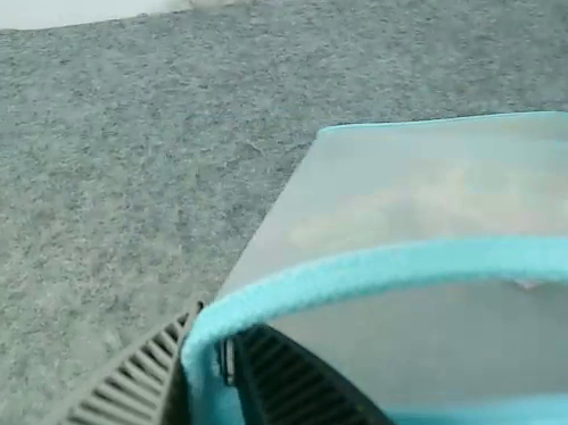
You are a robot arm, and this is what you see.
- Which one's nearer, the point at (10, 43) or the point at (118, 196)?
(A) the point at (10, 43)
(B) the point at (118, 196)
- B
- How far away from the viewer does the point at (140, 94) sit?
(A) 0.315 m
(B) 0.157 m
- A
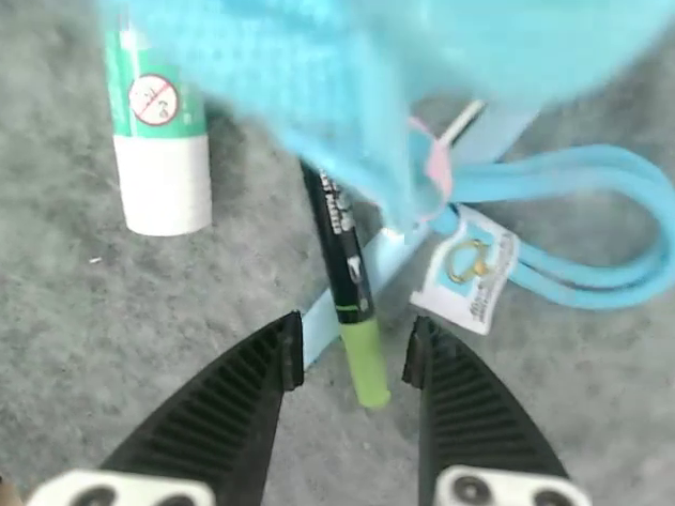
- How far away from the viewer does the point at (556, 232) sit?
(A) 0.040 m
(B) 0.074 m
(C) 0.139 m
(D) 0.258 m
- C
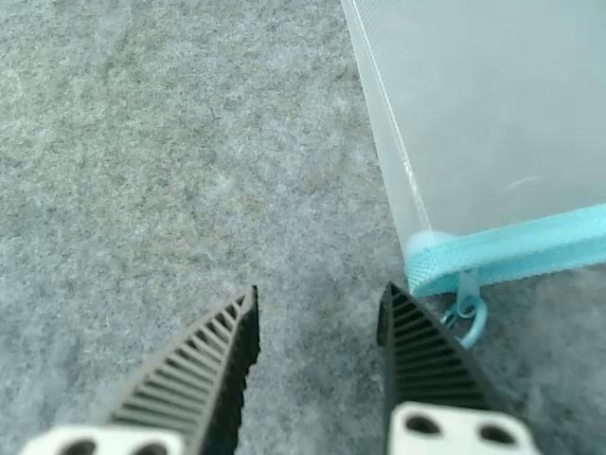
- How far away from the viewer does the point at (61, 231) sit?
(A) 0.043 m
(B) 0.179 m
(C) 0.088 m
- B
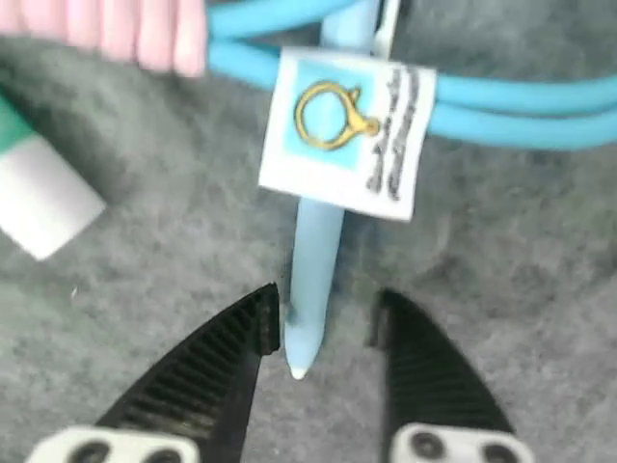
- How far away from the viewer does the point at (530, 437) sit?
(A) 0.146 m
(B) 0.098 m
- A
